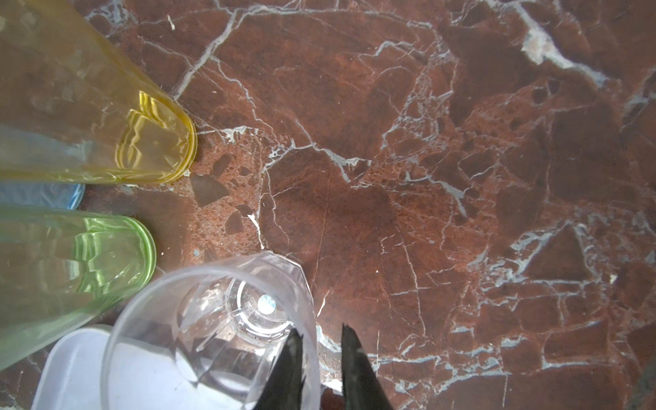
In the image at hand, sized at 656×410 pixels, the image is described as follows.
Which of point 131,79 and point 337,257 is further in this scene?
point 337,257

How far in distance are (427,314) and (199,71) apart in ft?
0.810

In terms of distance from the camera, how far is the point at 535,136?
0.169 metres

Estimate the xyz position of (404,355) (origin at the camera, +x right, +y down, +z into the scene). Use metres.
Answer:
(0.063, 0.103, 0.171)

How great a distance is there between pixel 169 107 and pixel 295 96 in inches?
3.36

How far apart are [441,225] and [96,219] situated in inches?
9.33

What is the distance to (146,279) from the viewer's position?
0.573 feet

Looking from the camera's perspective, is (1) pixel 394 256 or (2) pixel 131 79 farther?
(1) pixel 394 256

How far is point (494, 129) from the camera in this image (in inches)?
6.72

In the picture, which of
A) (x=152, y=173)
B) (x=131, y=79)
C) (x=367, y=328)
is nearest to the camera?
(x=131, y=79)

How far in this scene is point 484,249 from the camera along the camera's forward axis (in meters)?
0.169

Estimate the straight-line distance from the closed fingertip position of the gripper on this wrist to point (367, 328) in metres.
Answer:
0.091

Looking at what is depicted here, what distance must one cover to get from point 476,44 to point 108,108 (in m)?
0.235

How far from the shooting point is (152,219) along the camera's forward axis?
18.2 cm

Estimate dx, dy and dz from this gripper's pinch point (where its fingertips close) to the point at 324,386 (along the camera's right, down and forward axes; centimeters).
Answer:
(0.2, 7.5, 7.8)

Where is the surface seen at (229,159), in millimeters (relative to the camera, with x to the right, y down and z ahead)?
(-71, -34, 180)

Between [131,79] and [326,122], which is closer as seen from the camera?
[131,79]

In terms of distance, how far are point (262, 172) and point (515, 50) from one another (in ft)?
0.680

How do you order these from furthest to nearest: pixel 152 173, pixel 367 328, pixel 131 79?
pixel 367 328 > pixel 152 173 > pixel 131 79

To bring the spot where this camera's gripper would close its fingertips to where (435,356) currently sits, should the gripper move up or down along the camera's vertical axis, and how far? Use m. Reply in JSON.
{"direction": "down", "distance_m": 0.052}

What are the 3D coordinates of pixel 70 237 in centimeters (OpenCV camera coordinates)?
(-13.7, 1.6, 12.7)

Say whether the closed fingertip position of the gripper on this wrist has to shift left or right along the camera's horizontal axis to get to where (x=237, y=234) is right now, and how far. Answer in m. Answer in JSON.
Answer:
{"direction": "left", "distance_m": 0.064}

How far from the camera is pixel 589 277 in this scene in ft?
0.544

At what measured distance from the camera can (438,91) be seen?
0.173m

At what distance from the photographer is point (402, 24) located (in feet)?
0.574

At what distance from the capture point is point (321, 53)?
0.582 ft

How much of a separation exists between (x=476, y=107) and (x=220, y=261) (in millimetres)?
222
